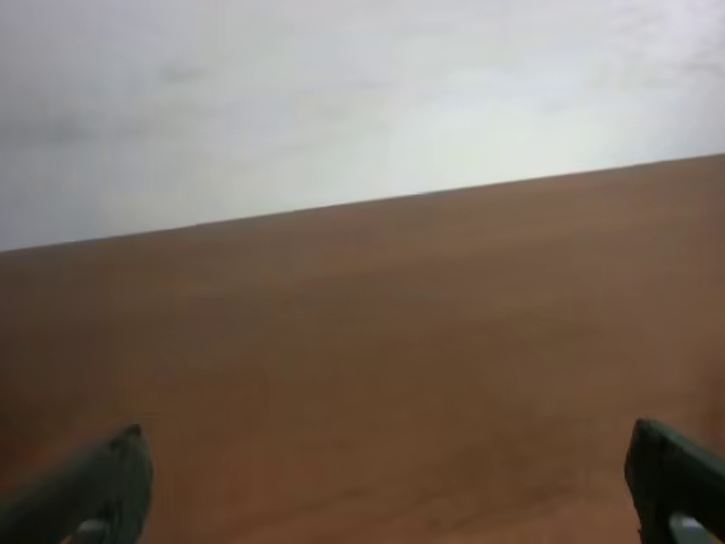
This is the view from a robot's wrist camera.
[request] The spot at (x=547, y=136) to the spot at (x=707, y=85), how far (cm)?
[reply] 24.7 centimeters
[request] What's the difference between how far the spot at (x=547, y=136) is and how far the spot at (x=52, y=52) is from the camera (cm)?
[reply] 16.0 centimeters
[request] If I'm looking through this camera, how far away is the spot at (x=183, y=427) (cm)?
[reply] 35.1 centimeters
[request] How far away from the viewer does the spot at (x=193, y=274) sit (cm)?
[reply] 51.1 centimeters
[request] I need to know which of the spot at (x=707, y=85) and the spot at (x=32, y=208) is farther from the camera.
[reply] the spot at (x=707, y=85)
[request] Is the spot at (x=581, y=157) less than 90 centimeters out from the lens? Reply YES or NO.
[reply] YES
